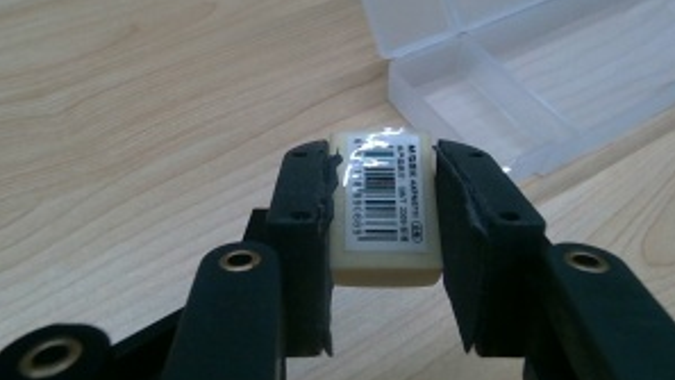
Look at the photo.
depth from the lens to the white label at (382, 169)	10.6 cm
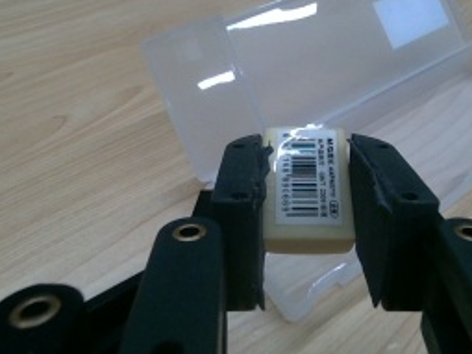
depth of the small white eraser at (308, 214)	9.5 cm
